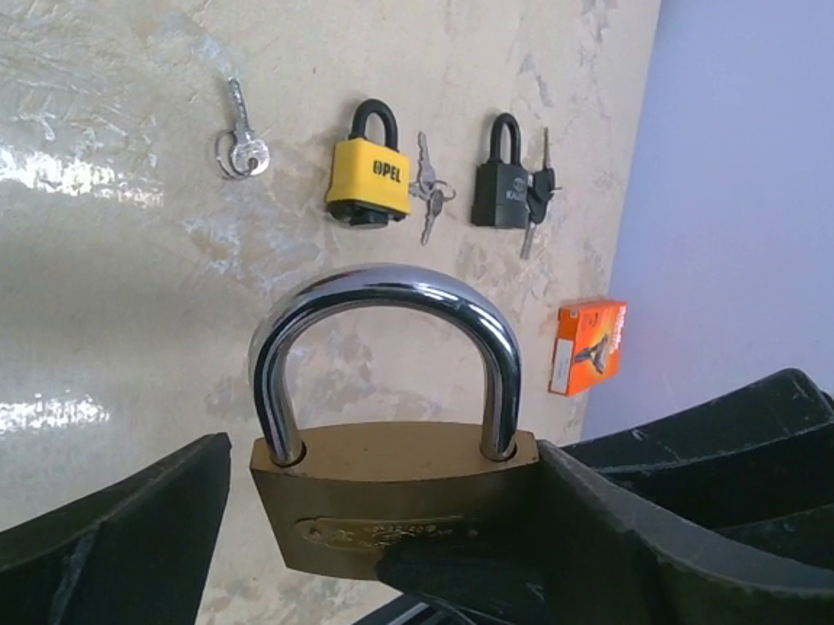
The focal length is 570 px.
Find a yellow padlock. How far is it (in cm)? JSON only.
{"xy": [369, 192], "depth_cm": 30.6}
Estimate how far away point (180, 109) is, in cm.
24.1
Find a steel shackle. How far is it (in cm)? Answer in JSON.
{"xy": [427, 290], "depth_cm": 9.9}
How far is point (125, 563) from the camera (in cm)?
8.9
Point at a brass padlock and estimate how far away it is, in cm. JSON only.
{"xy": [353, 489], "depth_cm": 12.7}
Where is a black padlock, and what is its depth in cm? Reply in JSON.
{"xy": [501, 195], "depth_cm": 42.9}
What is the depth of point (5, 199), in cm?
19.6
